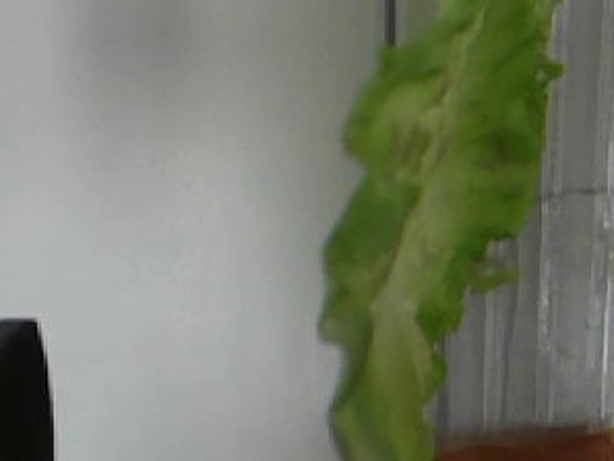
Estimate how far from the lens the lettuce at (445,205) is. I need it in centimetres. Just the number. 19.2
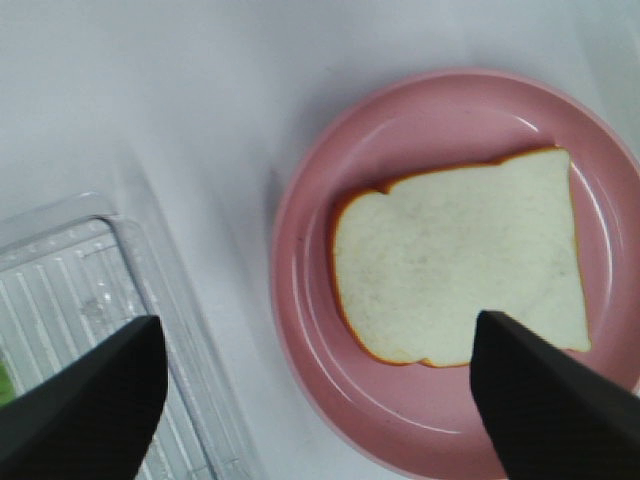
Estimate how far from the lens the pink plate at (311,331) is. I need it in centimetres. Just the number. 26.4
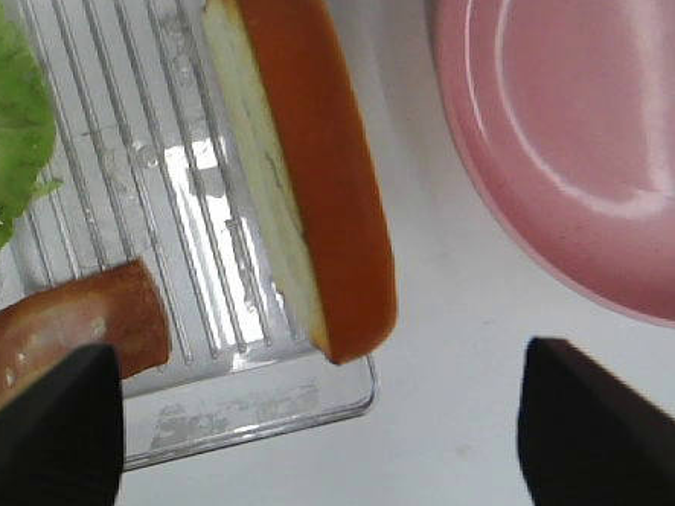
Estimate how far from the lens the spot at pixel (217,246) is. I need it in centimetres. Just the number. 29.5
